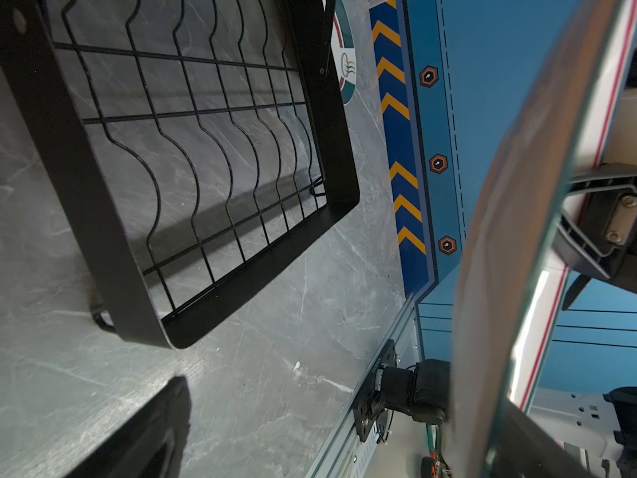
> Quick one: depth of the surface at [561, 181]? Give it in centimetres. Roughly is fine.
6
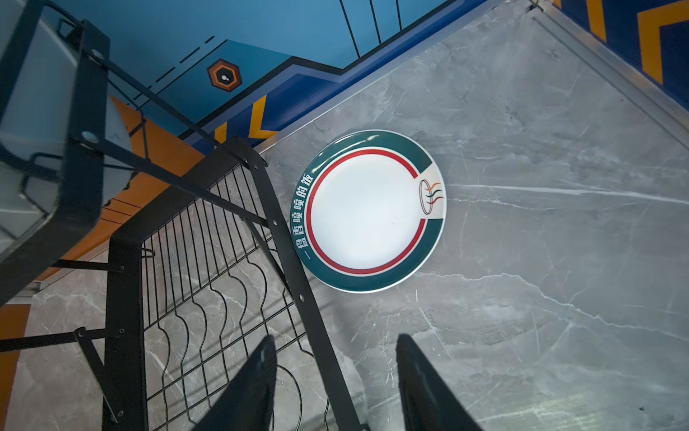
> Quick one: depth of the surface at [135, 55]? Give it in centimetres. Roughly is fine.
30
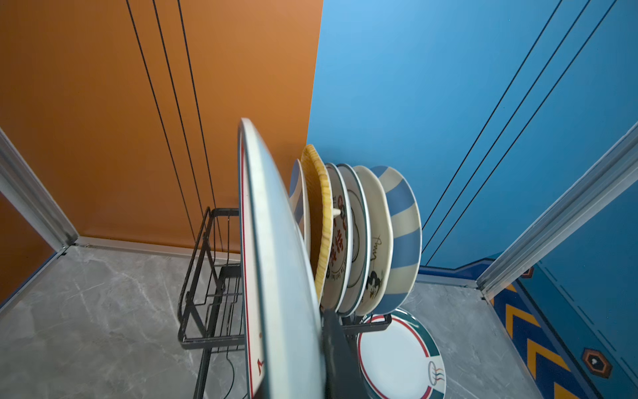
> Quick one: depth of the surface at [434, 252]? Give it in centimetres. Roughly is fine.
63
